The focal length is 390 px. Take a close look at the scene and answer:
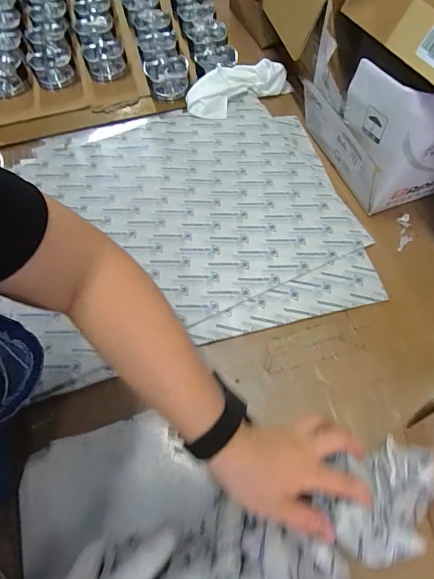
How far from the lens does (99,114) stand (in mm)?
743

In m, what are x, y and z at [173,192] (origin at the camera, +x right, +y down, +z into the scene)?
(-0.068, -0.158, 0.627)

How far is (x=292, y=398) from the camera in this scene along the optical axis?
1.520ft

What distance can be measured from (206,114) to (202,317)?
16.45 inches

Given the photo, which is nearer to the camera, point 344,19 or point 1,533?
point 1,533

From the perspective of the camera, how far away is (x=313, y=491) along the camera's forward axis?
13.05 inches

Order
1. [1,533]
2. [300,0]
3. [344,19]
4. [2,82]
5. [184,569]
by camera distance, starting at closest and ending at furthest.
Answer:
[184,569]
[1,533]
[344,19]
[300,0]
[2,82]

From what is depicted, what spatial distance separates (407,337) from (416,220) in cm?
19.2

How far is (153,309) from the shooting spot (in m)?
0.339

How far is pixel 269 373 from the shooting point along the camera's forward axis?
481 millimetres

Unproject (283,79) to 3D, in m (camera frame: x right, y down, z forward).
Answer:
(0.131, -0.407, 0.726)

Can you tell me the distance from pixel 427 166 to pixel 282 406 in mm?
365

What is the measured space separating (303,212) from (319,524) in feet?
1.363

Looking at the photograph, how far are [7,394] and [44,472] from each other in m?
0.196

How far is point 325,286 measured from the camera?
1.714ft

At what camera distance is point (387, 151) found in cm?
48.9

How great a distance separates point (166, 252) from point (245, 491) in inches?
13.46

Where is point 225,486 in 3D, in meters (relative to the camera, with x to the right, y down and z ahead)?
(0.008, 0.168, 0.336)

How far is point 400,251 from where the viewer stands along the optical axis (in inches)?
21.47

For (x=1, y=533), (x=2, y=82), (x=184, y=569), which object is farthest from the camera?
(x=2, y=82)

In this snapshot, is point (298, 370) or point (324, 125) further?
point (324, 125)

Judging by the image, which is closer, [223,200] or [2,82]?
[223,200]

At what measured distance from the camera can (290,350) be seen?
0.490 meters
